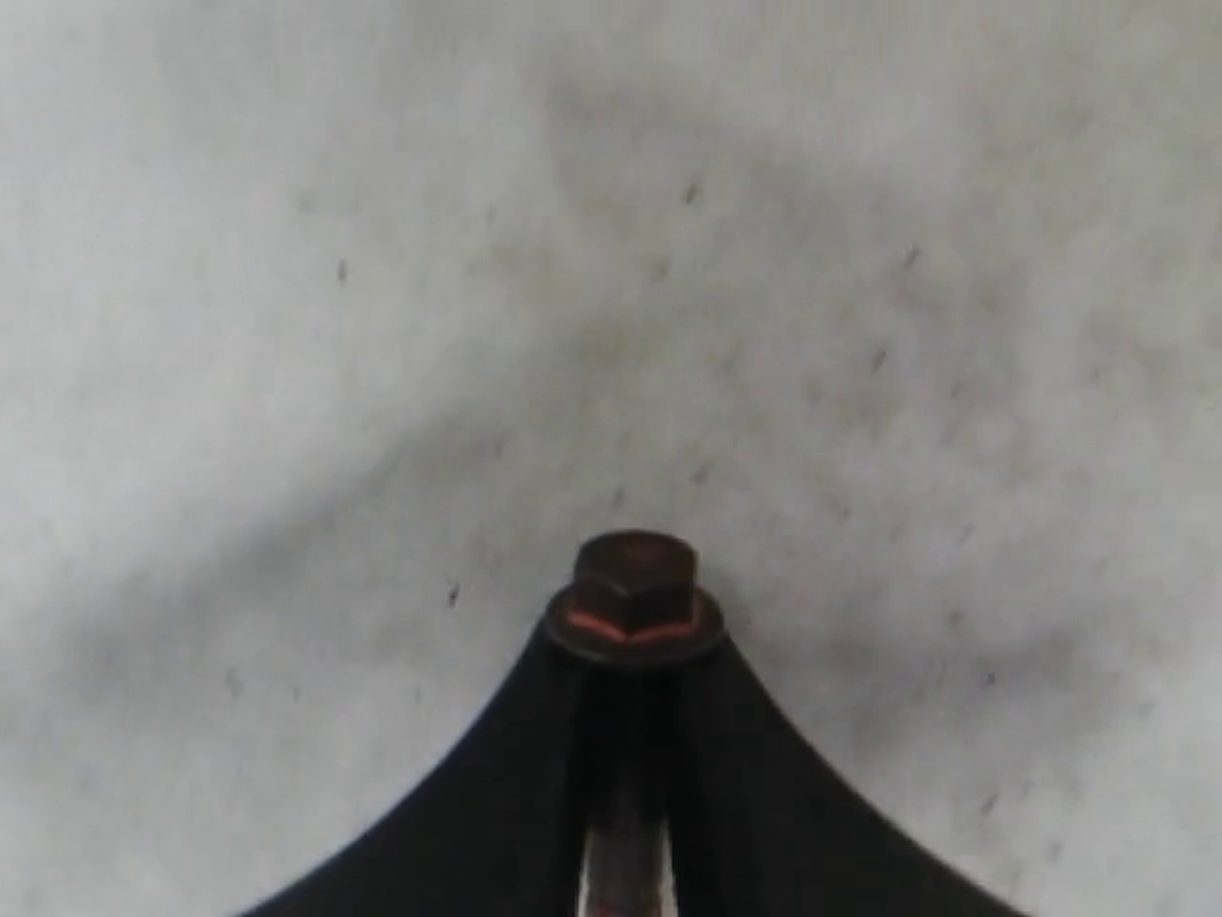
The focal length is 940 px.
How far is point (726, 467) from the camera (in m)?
0.127
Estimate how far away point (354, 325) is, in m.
0.118
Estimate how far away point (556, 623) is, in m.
0.107
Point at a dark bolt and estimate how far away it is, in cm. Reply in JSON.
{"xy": [634, 577], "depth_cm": 9.9}
